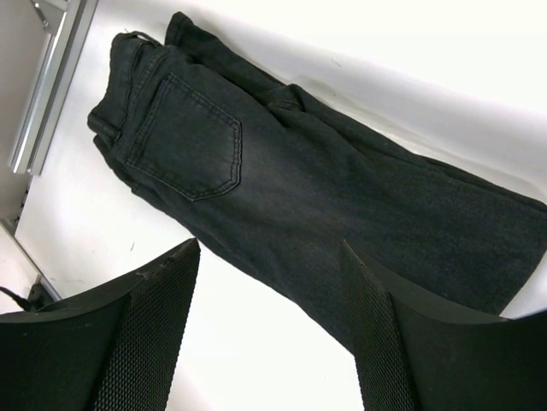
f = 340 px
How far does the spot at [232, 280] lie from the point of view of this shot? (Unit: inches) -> It's roughly 15.1 inches from the lens.
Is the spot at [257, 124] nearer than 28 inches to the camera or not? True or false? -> true
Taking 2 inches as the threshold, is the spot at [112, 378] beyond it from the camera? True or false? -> true
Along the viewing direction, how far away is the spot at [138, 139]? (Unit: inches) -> Looks like 15.5 inches.
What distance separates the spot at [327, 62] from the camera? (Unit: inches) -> Approximately 13.4 inches.
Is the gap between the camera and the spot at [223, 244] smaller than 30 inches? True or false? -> true
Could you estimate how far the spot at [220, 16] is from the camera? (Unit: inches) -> 16.2 inches, roughly.
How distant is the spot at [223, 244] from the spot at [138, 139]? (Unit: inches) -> I get 6.7 inches.
